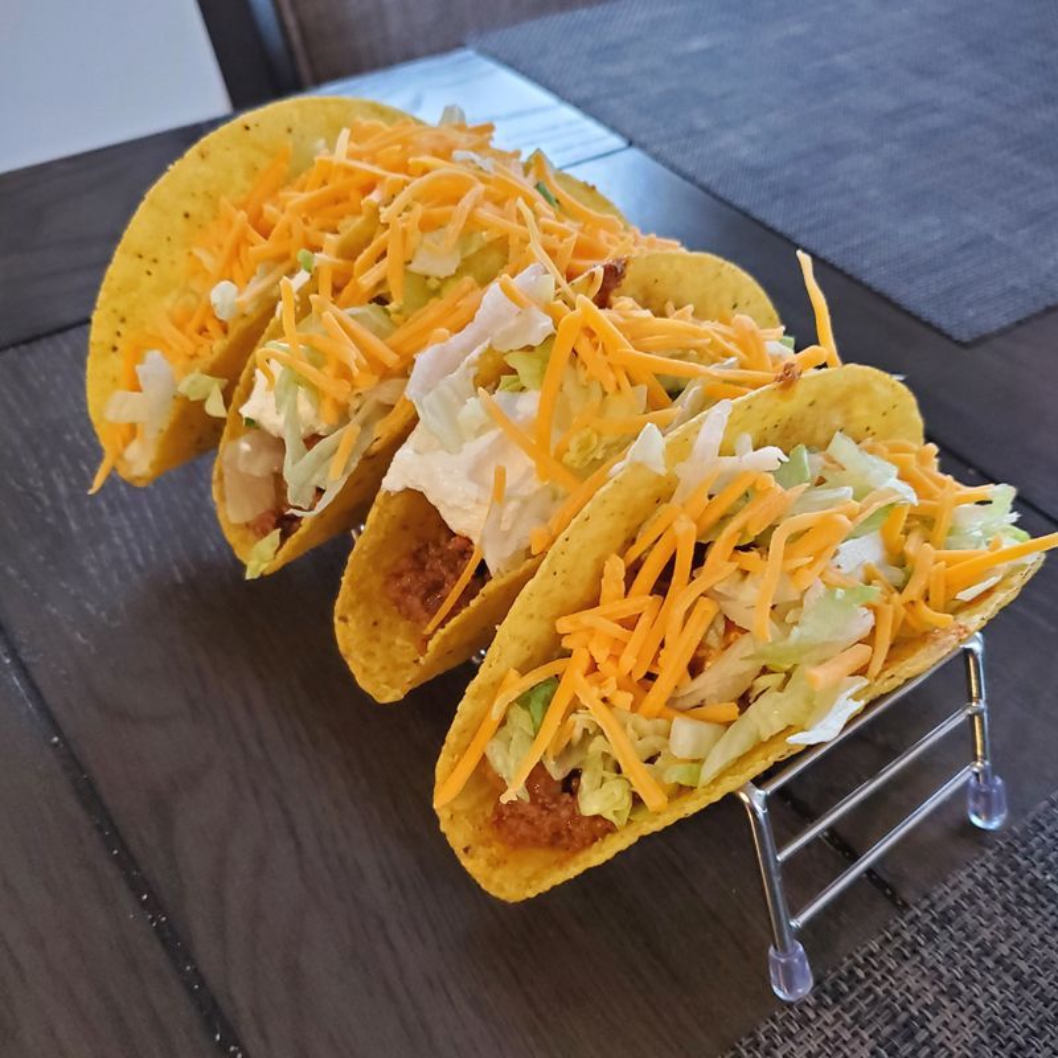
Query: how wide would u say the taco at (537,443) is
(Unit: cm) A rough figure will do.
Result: 4 cm or so.
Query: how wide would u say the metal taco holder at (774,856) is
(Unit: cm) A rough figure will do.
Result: 5 cm or so.
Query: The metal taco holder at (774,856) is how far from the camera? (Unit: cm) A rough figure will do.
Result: It's 32 cm away.
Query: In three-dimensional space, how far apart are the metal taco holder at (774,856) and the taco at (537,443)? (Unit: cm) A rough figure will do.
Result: Straight line: 9 cm.
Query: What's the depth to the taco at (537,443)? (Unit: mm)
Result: 334 mm from the camera.
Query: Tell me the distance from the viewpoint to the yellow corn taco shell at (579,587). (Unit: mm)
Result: Maybe 323 mm.
